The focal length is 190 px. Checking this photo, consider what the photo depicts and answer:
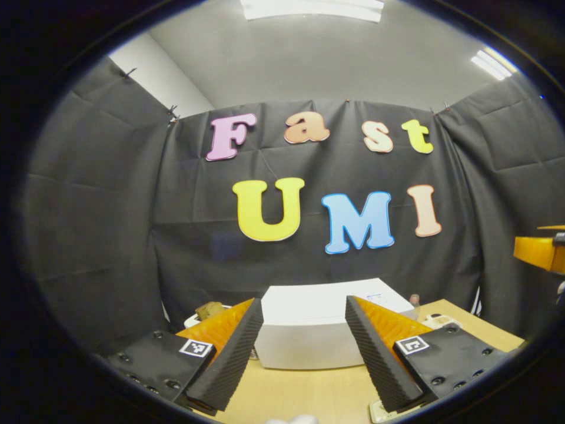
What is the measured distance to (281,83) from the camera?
6.783 ft

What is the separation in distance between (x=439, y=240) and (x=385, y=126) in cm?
87.1

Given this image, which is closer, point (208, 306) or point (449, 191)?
point (208, 306)

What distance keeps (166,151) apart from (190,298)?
0.997 metres

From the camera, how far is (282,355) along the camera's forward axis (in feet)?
1.279

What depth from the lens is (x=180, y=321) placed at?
2.621ft

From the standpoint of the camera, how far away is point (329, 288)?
63.5 cm

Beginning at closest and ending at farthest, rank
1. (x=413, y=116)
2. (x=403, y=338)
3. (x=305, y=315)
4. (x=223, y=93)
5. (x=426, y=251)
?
(x=403, y=338), (x=305, y=315), (x=426, y=251), (x=413, y=116), (x=223, y=93)

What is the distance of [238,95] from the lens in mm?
2329

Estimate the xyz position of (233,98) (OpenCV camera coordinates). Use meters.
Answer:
(-0.816, -2.011, 2.394)

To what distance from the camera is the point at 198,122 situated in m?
1.075

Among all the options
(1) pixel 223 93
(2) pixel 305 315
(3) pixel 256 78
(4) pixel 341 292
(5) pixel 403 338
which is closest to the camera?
(5) pixel 403 338

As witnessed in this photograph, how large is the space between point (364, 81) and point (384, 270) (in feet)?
8.599

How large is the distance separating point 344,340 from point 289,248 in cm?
55.1

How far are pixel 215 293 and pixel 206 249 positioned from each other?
26.3cm

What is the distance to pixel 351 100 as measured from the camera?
1.058m

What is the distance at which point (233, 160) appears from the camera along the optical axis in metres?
0.990

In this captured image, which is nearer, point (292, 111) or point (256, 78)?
point (292, 111)

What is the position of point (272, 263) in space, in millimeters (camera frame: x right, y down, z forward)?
(-50, 278, 867)

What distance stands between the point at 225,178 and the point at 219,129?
0.420m

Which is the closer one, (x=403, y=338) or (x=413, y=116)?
(x=403, y=338)

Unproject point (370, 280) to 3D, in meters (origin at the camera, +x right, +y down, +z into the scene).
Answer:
(0.348, 0.315, 0.650)

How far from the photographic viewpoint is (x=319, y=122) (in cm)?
101.1
